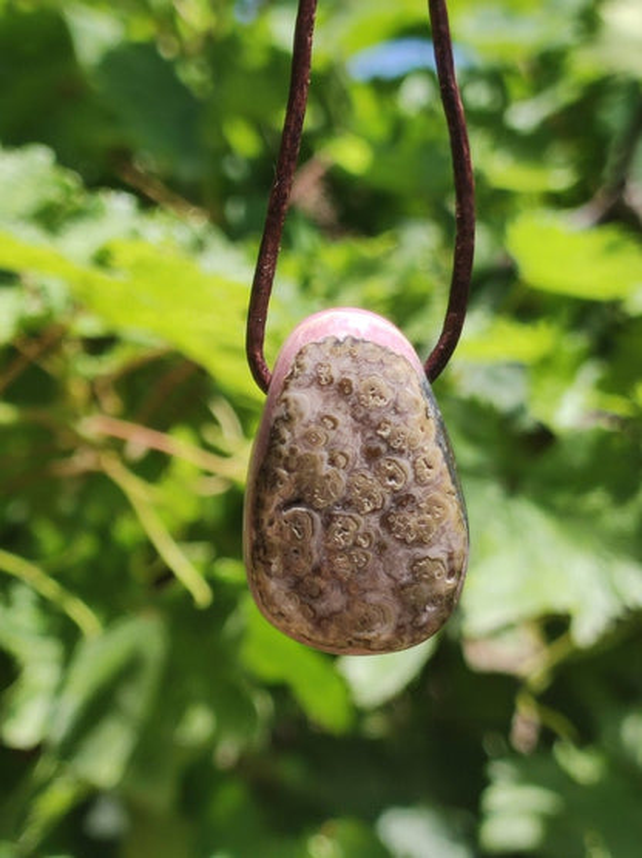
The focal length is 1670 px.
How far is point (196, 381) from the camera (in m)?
0.640
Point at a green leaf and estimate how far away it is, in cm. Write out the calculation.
Position in the image: (108, 699)
Opposite edges: (79, 776), (141, 616)
Size in the image = sqrt((141 - 79)^2 + (776 - 616)^2) = 172 px
Actual size ≈ 6.0 cm
Distance from the camera = focal length * actual size / size in the image = 1670 * 6.0 / 172 = 58.3 cm
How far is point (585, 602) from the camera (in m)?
0.582
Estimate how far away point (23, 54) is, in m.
0.661
